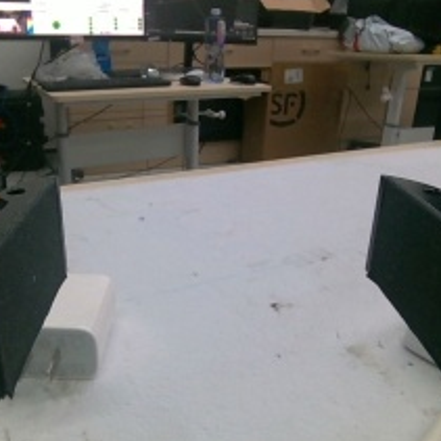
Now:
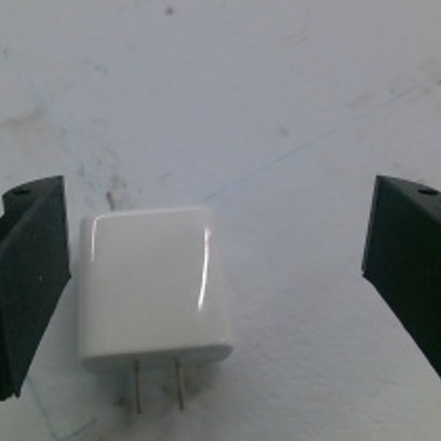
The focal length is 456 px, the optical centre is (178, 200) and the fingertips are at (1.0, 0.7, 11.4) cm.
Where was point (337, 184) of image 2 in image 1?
[224, 302]
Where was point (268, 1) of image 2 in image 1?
[211, 217]
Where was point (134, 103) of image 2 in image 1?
[98, 255]
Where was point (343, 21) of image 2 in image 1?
[260, 228]
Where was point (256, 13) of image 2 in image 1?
[199, 222]
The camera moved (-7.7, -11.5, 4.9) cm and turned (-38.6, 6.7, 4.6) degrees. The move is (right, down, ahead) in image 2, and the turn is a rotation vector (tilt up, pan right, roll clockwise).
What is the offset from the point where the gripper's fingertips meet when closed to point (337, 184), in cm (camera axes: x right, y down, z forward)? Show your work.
In image 1: (224, 302)
Lens distortion: small
Without the rotation = (224, 302) rotated by (38.6, -6.7, -4.6) degrees = (165, -24)
Parallax in y = -24 - 184 = -208 px
Pixels from centre = -24 - 200 = -224 px
Depth = (focal length * move down - pixels from centre * move ahead) / parallax = (456 * (-11.5) - (-224) * 4.9) / (-208) = (-5244 - (-1097.6)) / (-208) = -4146.4 / (-208) = 19.9 cm
Right of the camera = (x - centre x) * depth / focal length = (337 - 178) * 19.9 / 456 = 6.9 cm
Down from the camera = (y - centre y) * depth / focal length = (184 - 200) * 19.9 / 456 = -0.7 cm
From the fingertips = (right, down, depth) - fingertips = (6.9, -0.7, 19.9) - (1.0, 0.7, 11.4) = (5.9, -1.4, 8.5) cm
Between the fingers? no
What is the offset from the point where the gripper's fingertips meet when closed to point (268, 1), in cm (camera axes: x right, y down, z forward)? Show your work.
In image 1: (211, 217)
Lens distortion: small
Without the rotation = (211, 217) rotated by (38.6, -6.7, -4.6) degrees = (143, -138)
Parallax in y = -138 - 1 = -139 px
Pixels from centre = -138 - 200 = -338 px
Depth = (focal length * move down - pixels from centre * move ahead) / parallax = (456 * (-11.5) - (-338) * 4.9) / (-139) = (-5244 - (-1656.2)) / (-139) = -3587.8 / (-139) = 25.8 cm
Right of the camera = (x - centre x) * depth / focal length = (268 - 178) * 25.8 / 456 = 5.1 cm
Down from the camera = (y - centre y) * depth / focal length = (1 - 200) * 25.8 / 456 = -11.3 cm
From the fingertips = (right, down, depth) - fingertips = (5.1, -11.3, 25.8) - (1.0, 0.7, 11.4) = (4.1, -12.0, 14.4) cm
Between the fingers? no
